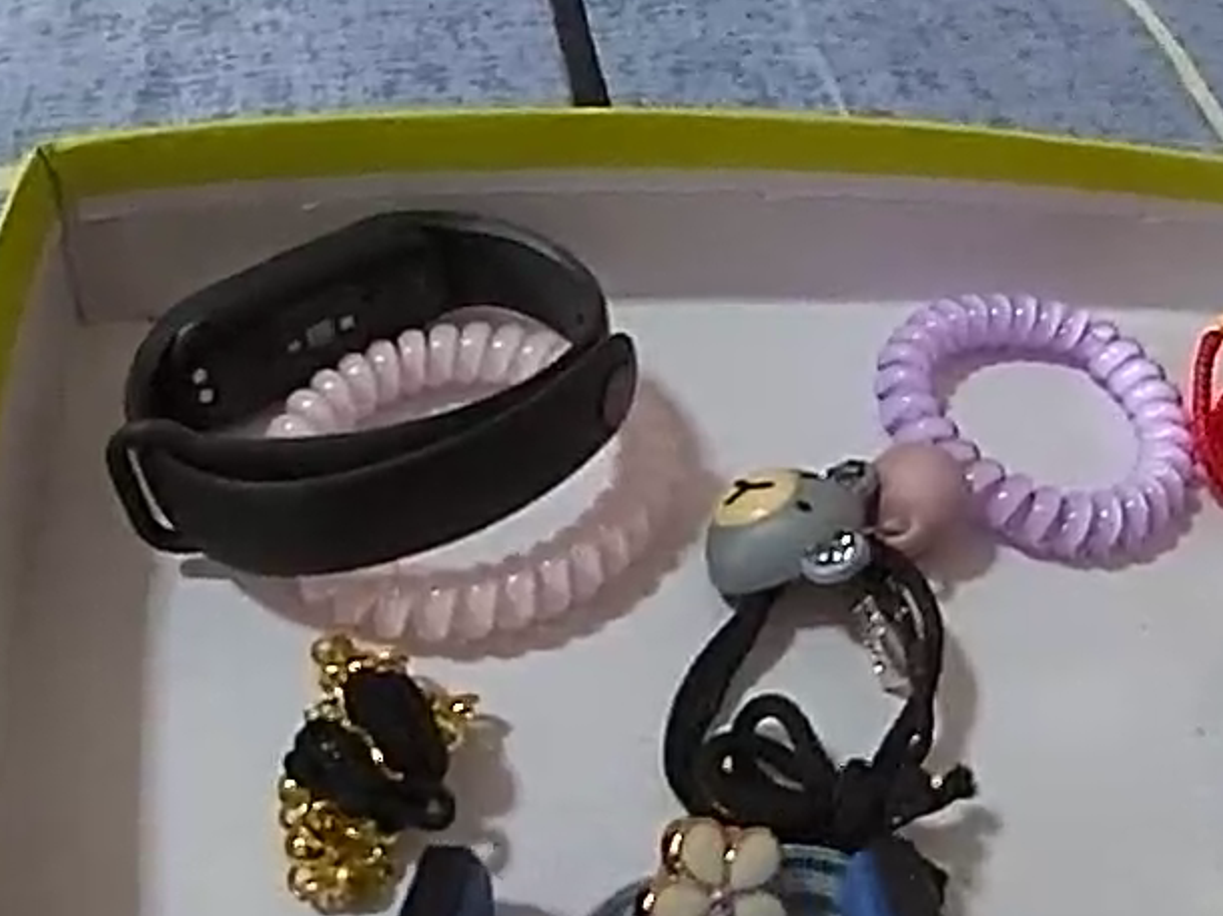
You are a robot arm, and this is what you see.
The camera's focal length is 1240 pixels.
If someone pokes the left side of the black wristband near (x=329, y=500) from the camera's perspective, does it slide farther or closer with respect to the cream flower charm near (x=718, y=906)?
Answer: closer
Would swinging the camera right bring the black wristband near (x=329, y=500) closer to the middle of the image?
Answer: no
